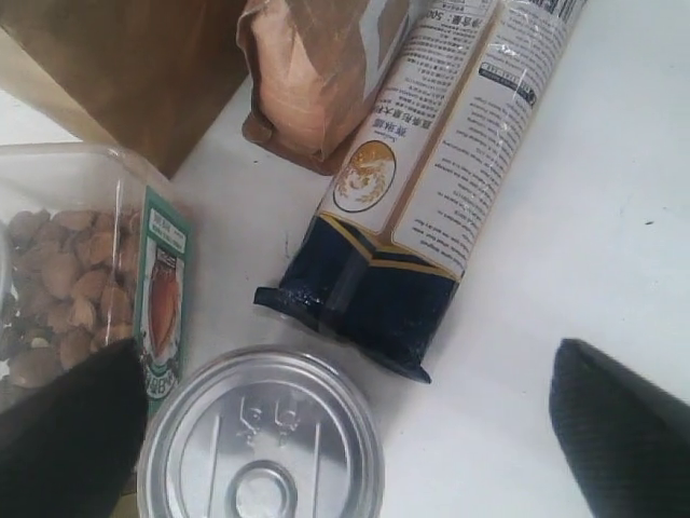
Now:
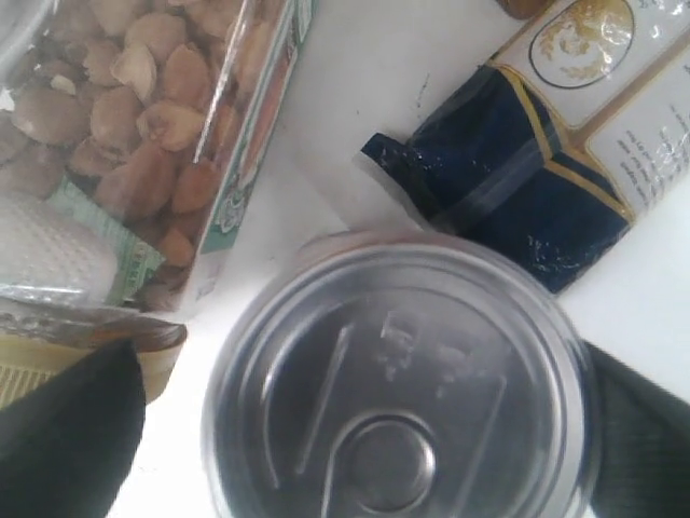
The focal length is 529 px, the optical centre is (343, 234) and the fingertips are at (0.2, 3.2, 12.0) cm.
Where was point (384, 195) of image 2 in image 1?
[286, 328]
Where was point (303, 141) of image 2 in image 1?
[215, 314]
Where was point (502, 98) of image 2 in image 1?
[325, 233]
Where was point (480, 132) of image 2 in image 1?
[318, 260]
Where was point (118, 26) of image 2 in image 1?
[64, 291]
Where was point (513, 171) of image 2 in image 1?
[349, 275]
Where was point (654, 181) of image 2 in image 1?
[452, 243]
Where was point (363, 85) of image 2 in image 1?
[244, 259]
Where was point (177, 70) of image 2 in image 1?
[107, 303]
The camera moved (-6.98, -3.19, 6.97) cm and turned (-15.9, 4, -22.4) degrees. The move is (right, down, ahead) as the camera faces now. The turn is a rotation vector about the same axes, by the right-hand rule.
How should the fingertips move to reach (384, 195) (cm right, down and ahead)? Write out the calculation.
Match in image 1: (286, 328)
Lens distortion: small
With the camera's turn undone = (286, 328) rotated by (15.9, -4, 22.4) degrees = (246, 148)
Parallax in x = 246 − 384 = -138 px
Pixels from centre = 246 − 343 = -97 px
Depth = (focal length × move right − pixels from centre × move ahead) / parallax = (529 × (-6.98) − (-97) × 6.97) / (-138) = (-3692.42 − (-676.09)) / (-138) = -3016.33 / (-138) = 21.9 cm
Right of the camera = (x − centre x) × depth / focal length = (384 − 343) × 21.9 / 529 = 1.7 cm
Down from the camera = (y − centre y) × depth / focal length = (195 − 234) × 21.9 / 529 = -1.6 cm
Offset = (right, down, depth) − fingertips = (1.7, -1.6, 21.9) − (0.2, 3.2, 12.0) = (1.5, -4.8, 9.9) cm
Between the fingers? no
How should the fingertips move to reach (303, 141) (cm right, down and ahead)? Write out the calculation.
Match in image 1: (215, 314)
Lens distortion: small
With the camera's turn undone = (215, 314) rotated by (15.9, -4, 22.4) degrees = (182, 106)
Parallax in x = 182 − 303 = -121 px
Pixels from centre = 182 − 343 = -161 px
Depth = (focal length × move right − pixels from centre × move ahead) / parallax = (529 × (-6.98) − (-161) × 6.97) / (-121) = (-3692.42 − (-1122.17)) / (-121) = -2570.25 / (-121) = 21.2 cm
Right of the camera = (x − centre x) × depth / focal length = (303 − 343) × 21.2 / 529 = -1.6 cm
Down from the camera = (y − centre y) × depth / focal length = (141 − 234) × 21.2 / 529 = -3.7 cm
Offset = (right, down, depth) − fingertips = (-1.6, -3.7, 21.2) − (0.2, 3.2, 12.0) = (-1.8, -6.9, 9.2) cm
Between the fingers? no
